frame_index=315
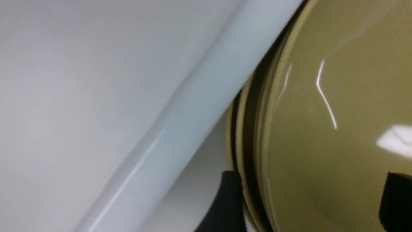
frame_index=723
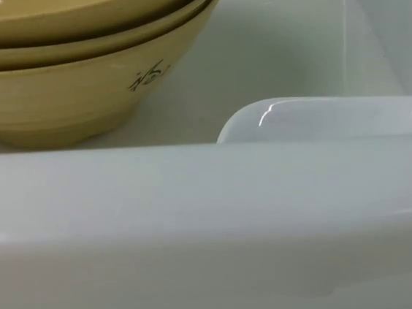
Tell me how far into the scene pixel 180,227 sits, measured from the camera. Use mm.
129 mm
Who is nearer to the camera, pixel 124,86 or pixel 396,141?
pixel 396,141
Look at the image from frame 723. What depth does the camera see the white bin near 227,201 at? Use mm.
132 mm
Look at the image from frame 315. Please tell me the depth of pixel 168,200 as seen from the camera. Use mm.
261 mm
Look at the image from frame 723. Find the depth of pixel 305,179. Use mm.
135 mm
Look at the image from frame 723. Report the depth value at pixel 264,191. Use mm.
133 mm
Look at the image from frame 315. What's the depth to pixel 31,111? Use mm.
228 mm
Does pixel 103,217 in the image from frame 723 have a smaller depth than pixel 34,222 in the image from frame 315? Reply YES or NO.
YES
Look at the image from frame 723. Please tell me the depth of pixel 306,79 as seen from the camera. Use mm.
459 mm
